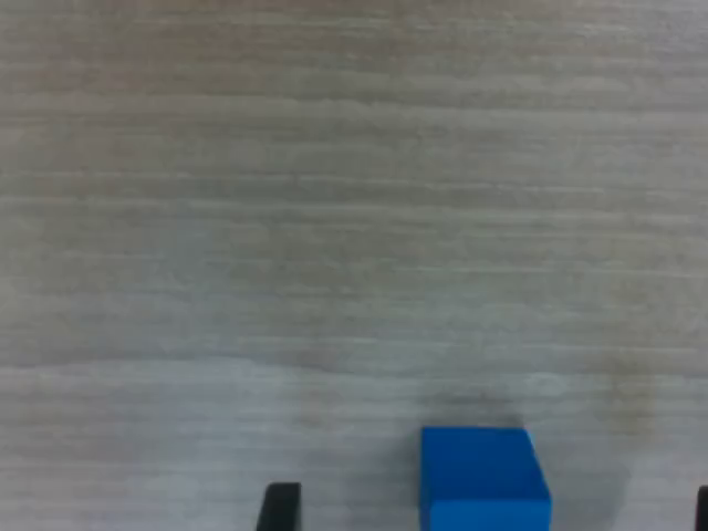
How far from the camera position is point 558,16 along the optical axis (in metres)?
0.130

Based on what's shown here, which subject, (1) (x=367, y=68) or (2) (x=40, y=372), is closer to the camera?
(1) (x=367, y=68)

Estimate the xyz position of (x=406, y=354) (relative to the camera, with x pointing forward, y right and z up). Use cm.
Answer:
(15.7, 1.2, -2.0)

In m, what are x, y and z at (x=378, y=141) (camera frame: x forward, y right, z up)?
(0.139, 0.005, 0.026)

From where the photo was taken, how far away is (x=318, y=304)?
152 mm

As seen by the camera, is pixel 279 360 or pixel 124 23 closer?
pixel 124 23

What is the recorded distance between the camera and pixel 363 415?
0.534 ft

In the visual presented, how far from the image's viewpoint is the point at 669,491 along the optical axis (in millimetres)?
169

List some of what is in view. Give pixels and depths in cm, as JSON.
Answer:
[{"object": "small dark blue cube", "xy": [483, 479], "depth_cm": 14.6}]

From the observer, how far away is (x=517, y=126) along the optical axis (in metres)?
0.137

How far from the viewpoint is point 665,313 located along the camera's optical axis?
0.152m

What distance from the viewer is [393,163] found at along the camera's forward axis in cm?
14.0

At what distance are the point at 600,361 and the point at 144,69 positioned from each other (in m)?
0.117

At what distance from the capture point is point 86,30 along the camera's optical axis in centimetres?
13.2

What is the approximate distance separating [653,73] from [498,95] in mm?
30

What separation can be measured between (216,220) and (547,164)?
71 mm

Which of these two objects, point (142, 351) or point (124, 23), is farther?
point (142, 351)

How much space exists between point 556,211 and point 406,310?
39mm
